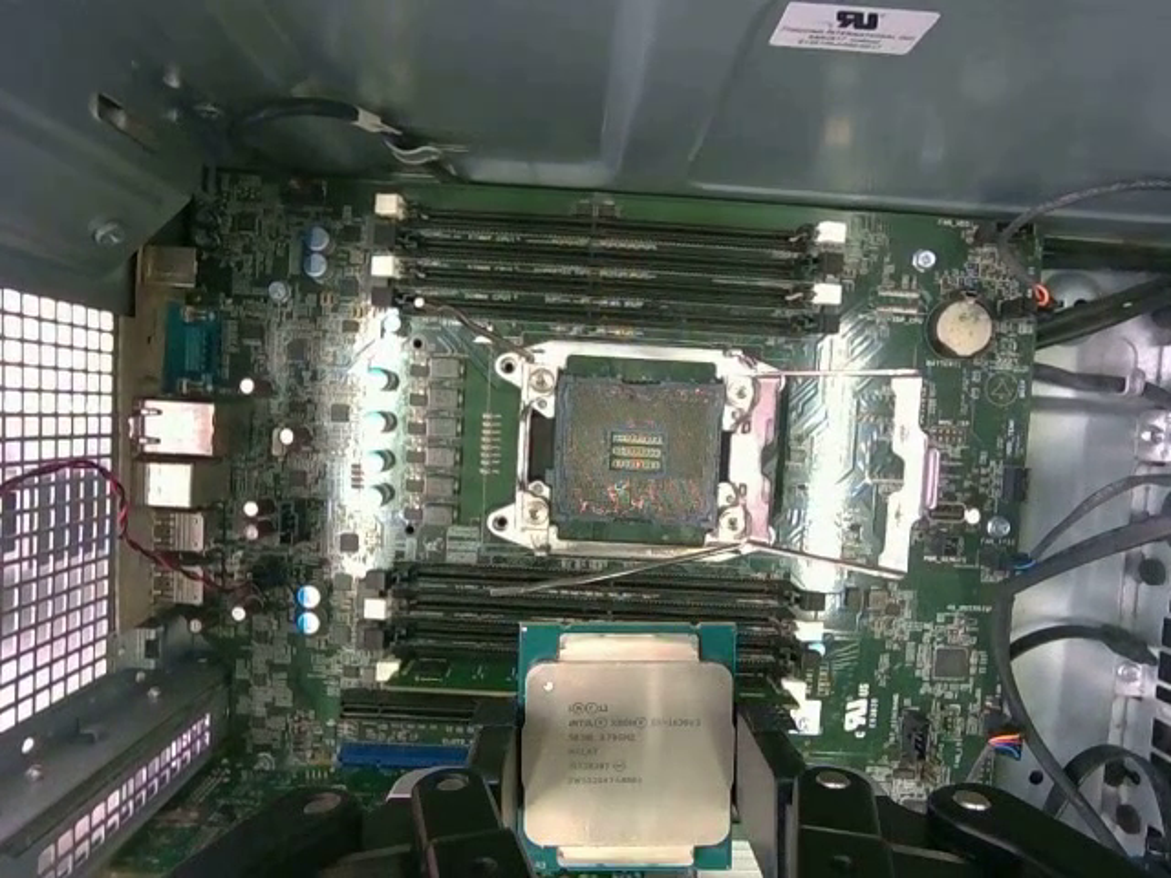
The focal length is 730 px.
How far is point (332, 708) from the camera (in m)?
0.266
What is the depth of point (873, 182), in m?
0.241
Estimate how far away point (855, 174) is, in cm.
23.4
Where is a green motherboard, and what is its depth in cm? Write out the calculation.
Position in the image: (498, 397)
Endpoints: (152, 522), (1009, 558)
Span in pixels = sqrt((1009 - 152)^2 + (558 - 522)^2) = 858 px
Real span ≈ 30.0 cm
Depth = focal length * real span / span in pixels = 730 * 30.0 / 858 = 25.5 cm
